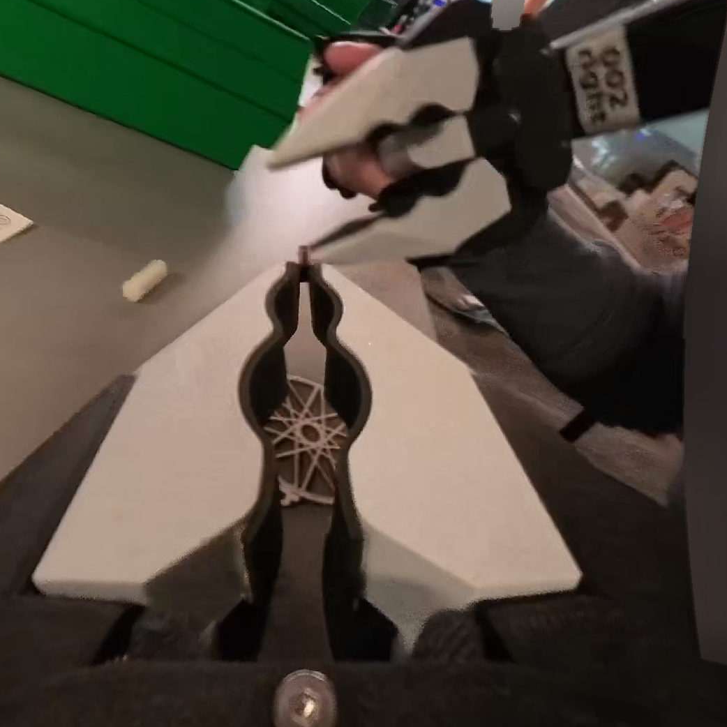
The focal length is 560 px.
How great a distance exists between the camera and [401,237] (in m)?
0.188

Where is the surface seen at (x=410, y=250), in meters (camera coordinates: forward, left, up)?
(0.195, -0.016, 0.040)

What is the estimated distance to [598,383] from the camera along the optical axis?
40.4 centimetres

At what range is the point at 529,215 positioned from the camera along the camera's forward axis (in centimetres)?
24.2

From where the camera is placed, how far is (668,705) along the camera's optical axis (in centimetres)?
5.9

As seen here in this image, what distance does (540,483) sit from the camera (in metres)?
0.081

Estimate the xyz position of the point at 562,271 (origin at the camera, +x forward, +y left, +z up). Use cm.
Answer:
(35.7, -12.3, 5.9)

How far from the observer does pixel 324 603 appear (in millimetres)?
190

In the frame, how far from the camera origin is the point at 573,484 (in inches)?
3.17

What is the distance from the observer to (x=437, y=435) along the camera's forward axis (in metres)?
0.086

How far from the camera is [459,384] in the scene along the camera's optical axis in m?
0.096

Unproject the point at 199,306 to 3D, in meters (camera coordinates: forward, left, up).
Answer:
(0.261, 0.078, 0.028)
